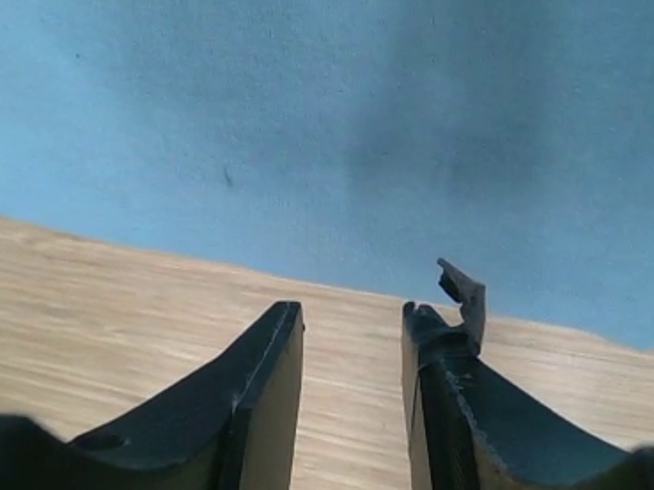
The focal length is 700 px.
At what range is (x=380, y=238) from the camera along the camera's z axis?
205 millimetres

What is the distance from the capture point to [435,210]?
192 mm

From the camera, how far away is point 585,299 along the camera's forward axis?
0.192m

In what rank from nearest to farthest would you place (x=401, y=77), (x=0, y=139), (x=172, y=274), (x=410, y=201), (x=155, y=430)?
(x=155, y=430), (x=401, y=77), (x=410, y=201), (x=0, y=139), (x=172, y=274)

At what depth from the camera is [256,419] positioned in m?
0.086

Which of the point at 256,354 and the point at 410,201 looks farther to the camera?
the point at 410,201

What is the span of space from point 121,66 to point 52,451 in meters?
0.177

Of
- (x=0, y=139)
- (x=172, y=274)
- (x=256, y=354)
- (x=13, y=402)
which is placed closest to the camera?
(x=256, y=354)

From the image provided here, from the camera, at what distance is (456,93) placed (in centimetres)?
16.9

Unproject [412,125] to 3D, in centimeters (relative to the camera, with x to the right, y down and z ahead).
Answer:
(2.2, -3.1, 17.9)

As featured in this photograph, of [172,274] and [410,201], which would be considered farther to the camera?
[172,274]

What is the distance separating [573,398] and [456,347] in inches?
5.46

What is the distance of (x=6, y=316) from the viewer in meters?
0.340

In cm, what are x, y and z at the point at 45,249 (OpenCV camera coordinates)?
(-11.8, 0.2, 29.8)

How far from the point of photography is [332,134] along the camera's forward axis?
0.618 ft

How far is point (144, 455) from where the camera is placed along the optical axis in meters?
0.069

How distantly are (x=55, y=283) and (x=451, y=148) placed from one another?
0.203m

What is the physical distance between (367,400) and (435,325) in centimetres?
15.4

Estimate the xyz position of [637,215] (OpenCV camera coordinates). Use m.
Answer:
(0.079, -0.007, 0.172)

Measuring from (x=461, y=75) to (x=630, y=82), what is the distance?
0.039 m

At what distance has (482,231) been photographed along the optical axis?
191 mm

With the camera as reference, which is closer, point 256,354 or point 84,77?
point 256,354

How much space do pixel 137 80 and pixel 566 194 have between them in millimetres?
123
